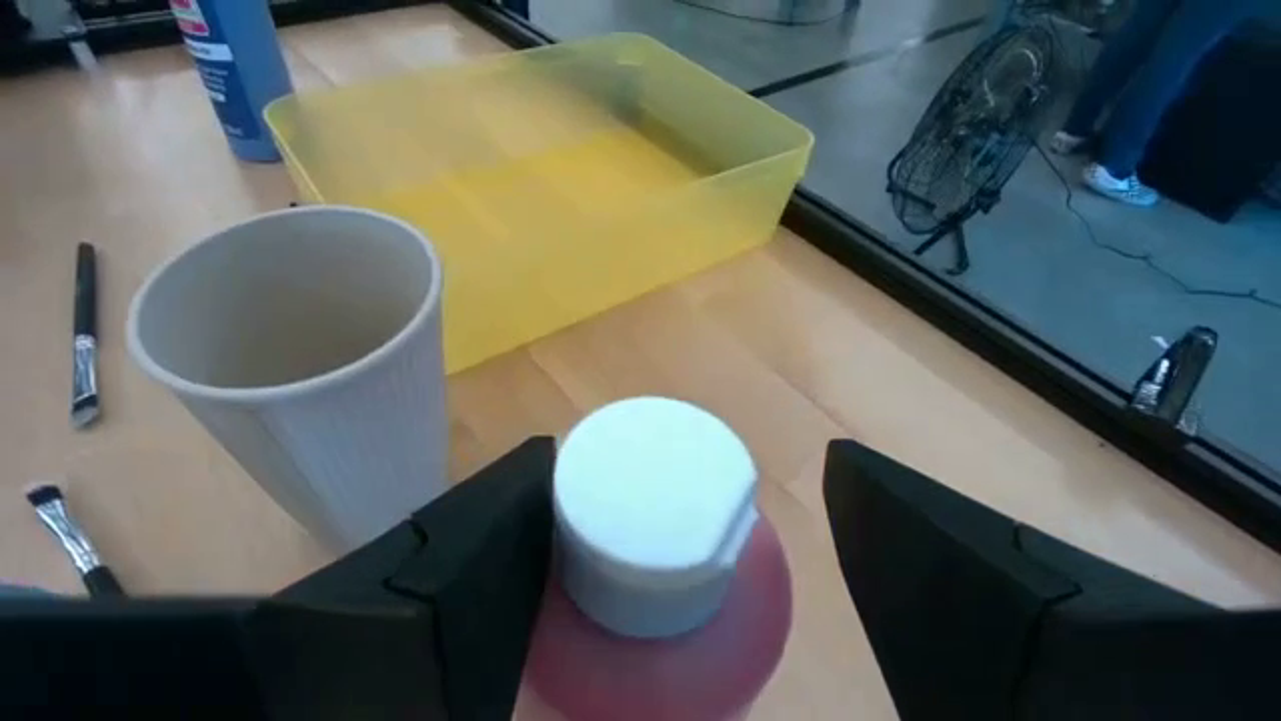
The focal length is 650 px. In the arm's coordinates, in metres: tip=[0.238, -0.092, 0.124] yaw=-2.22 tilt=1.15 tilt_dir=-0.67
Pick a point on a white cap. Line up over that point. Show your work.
White cap: pixel (581, 499)
Going straight down, the gripper lands at: (700, 465)
Offset right in the image ≈ -0.019 m
Offset up in the image ≈ -0.020 m
Image right, in the arm's axes = (cos(yaw), sin(yaw)) = (cos(-2.22), sin(-2.22)) = (-0.605, -0.797)
Image up, in the arm's axes = (-sin(yaw), cos(yaw)) = (0.797, -0.605)
Move = offset right * image right + offset up * image up = -0.019 * (-0.605, -0.797) + (-0.020) * (0.797, -0.605) = (-0.004, 0.027) m
Target = tip + move = (0.238, -0.092) + (-0.004, 0.027) = (0.234, -0.065) m
Distance to move = sqrt((-0.004)^2 + 0.027^2) = 0.027 m
Already lined up (within 0.02 m)? 0.027 >= 0.02, so no
